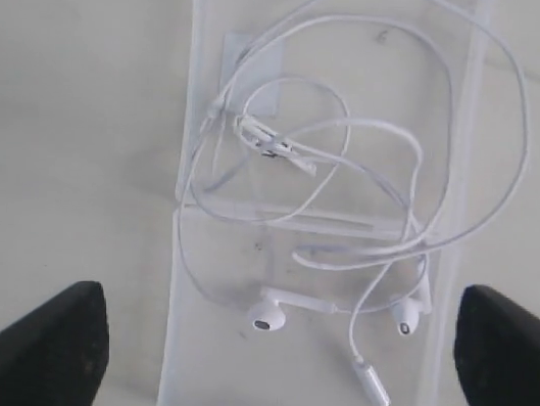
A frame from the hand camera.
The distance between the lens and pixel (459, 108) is 19.6cm.
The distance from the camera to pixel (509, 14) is 18.8cm.
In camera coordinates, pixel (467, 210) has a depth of 20.1cm.
